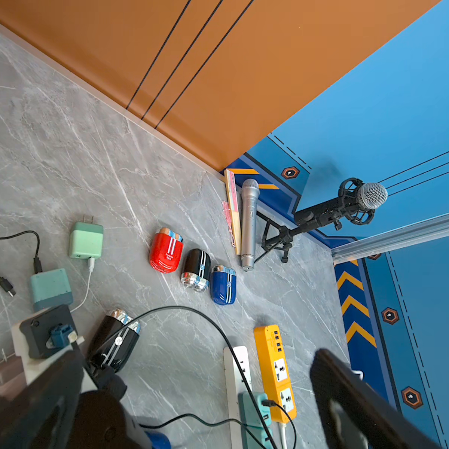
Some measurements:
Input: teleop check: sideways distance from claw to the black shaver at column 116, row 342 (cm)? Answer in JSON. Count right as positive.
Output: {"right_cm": -10.8}
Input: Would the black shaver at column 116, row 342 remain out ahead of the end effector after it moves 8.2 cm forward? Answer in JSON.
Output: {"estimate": true}
